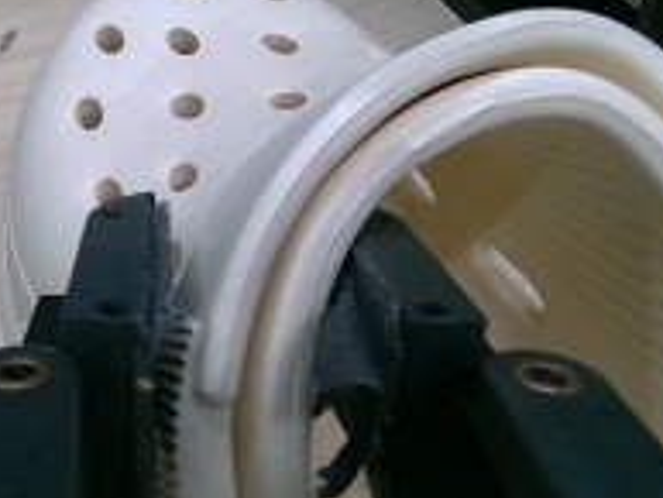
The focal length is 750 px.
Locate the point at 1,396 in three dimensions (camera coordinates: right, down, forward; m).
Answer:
(-0.029, 0.013, 0.063)

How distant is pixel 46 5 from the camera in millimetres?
274

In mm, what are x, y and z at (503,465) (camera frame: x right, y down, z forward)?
(14, 19, 70)

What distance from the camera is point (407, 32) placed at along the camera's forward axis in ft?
0.871

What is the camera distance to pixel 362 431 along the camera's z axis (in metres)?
0.084

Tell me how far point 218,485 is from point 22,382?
0.027 metres

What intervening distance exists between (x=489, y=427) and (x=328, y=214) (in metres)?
0.030

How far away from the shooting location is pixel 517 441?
0.068 meters

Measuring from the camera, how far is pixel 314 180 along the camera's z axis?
0.089 m

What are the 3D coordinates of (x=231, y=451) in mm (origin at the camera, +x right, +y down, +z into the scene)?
(-11, 23, 84)

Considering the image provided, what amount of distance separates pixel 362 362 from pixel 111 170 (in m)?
0.081

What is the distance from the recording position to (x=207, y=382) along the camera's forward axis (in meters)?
0.082

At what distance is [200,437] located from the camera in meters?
0.082

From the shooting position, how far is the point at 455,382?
81mm

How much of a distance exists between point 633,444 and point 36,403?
0.166ft

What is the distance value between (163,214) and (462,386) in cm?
4.9

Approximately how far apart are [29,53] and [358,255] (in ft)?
0.692

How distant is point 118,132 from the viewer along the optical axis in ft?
0.497
